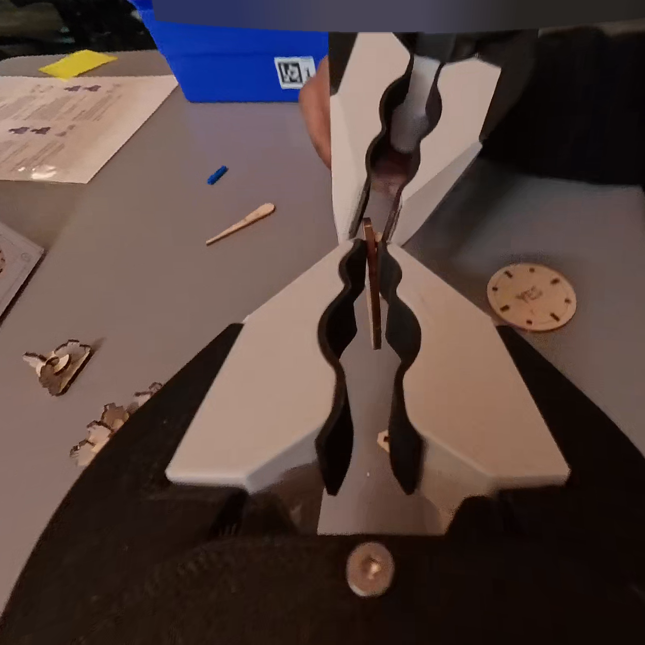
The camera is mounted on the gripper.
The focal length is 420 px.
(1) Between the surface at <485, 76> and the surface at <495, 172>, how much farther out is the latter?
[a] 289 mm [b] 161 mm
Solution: [b]
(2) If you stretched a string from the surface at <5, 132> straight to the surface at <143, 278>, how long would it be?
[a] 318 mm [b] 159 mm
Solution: [a]
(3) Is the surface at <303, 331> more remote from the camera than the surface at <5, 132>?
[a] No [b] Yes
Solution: [a]
